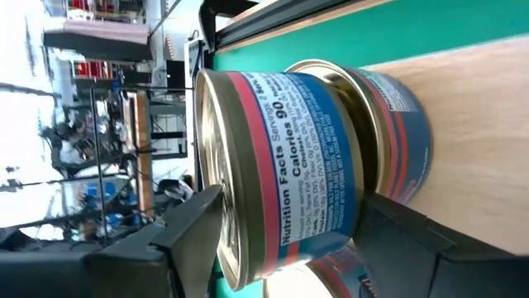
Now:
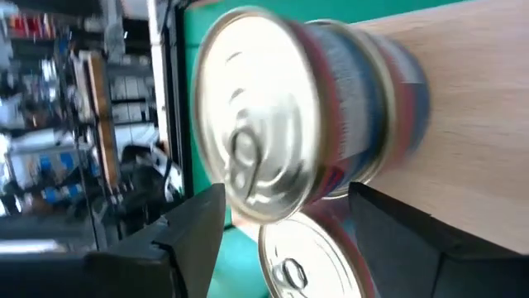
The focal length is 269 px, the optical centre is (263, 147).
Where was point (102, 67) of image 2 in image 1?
[146, 104]
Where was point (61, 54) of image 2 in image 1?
[113, 93]
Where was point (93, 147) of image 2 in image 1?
[132, 178]
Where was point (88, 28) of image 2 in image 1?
[139, 69]
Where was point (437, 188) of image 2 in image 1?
hidden
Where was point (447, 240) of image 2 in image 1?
on the gripper
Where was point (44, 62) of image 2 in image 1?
[99, 100]
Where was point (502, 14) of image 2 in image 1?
[498, 59]
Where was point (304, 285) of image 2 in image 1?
out of view
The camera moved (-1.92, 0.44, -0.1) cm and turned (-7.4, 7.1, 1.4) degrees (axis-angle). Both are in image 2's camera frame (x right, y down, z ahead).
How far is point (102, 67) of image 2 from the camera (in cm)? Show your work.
Same point in image 1: (146, 104)
Lens distortion: small
Corrected for the turn = (146, 104) rotated by (7.4, -7.1, -1.4) degrees = (98, 67)
Disparity in x = 98 - 102 = -4 px, too small to triangulate
Depth ≈ 145.3 cm
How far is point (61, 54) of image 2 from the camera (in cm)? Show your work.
Same point in image 1: (113, 93)
Lens distortion: small
Corrected for the turn = (113, 93) rotated by (7.4, -7.1, -1.4) degrees = (57, 54)
Disparity in x = 57 - 61 = -4 px, too small to triangulate
Depth ≈ 254.1 cm
